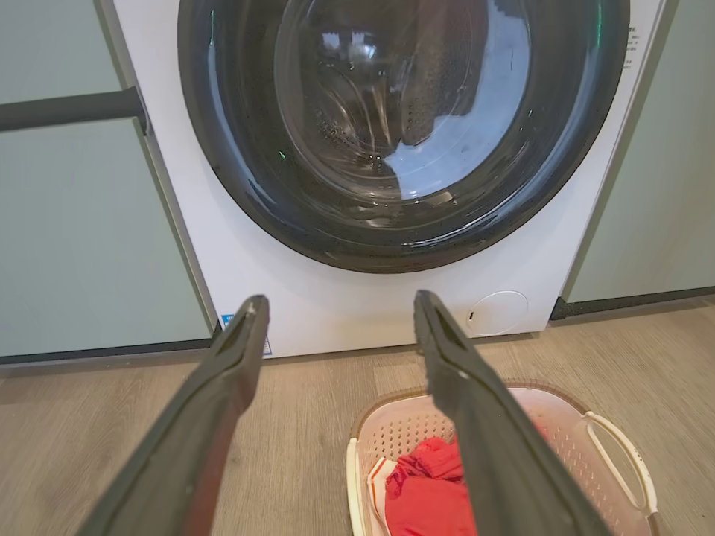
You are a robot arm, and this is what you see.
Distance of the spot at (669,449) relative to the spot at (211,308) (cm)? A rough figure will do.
around 75 cm
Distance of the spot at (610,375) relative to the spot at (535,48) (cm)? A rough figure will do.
around 58 cm
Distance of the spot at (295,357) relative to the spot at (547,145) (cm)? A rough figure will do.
around 55 cm
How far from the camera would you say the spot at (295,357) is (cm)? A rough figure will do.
around 72 cm
